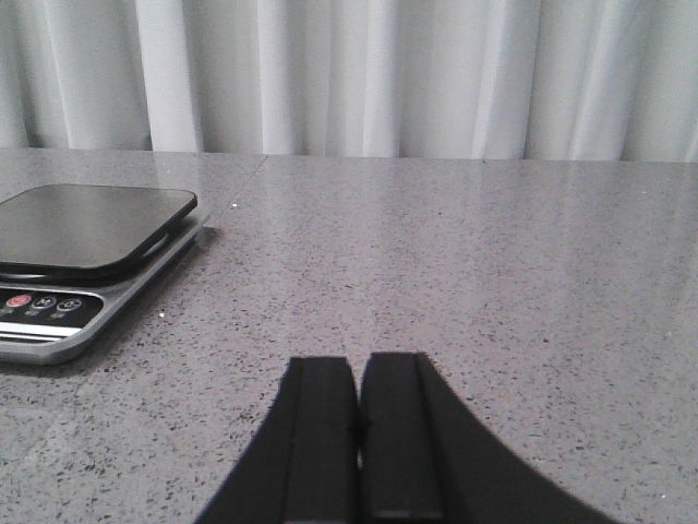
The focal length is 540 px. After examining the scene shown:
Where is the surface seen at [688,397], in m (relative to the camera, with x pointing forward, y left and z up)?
(0.260, -0.165, -0.071)

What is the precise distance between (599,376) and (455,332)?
7.6cm

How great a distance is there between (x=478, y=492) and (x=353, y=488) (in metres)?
0.016

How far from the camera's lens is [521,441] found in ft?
0.764

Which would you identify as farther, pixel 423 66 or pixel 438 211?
pixel 423 66

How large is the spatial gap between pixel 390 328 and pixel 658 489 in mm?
148

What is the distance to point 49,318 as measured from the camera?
0.917 ft

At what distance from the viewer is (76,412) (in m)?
0.247

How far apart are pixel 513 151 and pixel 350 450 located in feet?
2.175

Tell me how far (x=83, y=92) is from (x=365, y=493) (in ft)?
2.421

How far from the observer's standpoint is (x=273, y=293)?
35.2 cm

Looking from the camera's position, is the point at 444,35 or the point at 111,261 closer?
the point at 111,261

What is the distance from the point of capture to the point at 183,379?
0.269 metres

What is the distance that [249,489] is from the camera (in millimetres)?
68

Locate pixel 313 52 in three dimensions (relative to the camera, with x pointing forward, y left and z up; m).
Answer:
(0.669, 0.039, 0.243)

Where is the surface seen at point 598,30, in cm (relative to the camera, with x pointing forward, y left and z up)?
(62.4, -29.1, 25.2)

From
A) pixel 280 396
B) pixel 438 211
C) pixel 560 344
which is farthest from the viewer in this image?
pixel 438 211

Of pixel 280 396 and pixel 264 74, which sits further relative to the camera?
pixel 264 74

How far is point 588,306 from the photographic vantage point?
0.340 meters

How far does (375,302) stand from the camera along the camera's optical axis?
1.118ft

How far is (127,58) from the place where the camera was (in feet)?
2.283

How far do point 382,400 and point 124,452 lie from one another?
0.575 ft

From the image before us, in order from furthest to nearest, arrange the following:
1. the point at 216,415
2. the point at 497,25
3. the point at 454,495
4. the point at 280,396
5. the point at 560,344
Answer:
the point at 497,25 → the point at 560,344 → the point at 216,415 → the point at 280,396 → the point at 454,495
